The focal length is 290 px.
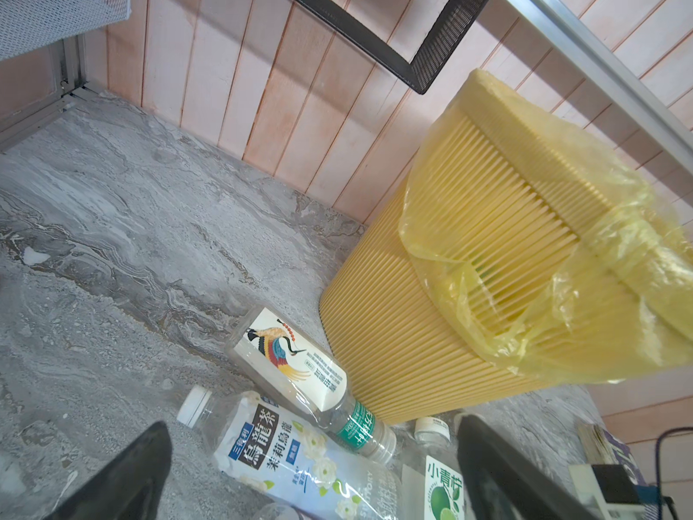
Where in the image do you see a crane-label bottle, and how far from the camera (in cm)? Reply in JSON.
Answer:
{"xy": [289, 355], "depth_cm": 28.4}

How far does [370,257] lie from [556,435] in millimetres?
514

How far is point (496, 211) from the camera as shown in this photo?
21.4 cm

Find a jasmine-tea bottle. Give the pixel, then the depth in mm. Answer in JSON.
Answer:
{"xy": [293, 454], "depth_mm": 235}

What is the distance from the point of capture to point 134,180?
371mm

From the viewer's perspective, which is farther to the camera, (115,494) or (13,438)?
(13,438)

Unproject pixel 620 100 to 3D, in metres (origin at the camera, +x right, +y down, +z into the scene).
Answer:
(0.384, -0.211, 0.468)

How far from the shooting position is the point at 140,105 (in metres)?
0.478

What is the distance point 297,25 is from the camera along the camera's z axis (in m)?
0.424

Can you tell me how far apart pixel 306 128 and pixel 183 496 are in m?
0.501

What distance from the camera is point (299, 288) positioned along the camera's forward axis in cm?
42.2

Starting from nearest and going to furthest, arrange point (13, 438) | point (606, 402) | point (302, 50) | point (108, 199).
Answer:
point (13, 438)
point (108, 199)
point (302, 50)
point (606, 402)

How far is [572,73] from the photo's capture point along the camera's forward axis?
481mm

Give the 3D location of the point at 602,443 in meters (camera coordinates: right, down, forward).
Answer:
(0.450, 0.304, 0.564)

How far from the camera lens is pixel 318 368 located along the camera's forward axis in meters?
0.297

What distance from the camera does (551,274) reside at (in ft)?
0.626

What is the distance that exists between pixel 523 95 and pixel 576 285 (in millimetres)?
431

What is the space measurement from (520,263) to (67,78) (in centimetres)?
65.3

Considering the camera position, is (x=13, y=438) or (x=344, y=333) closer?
(x=13, y=438)
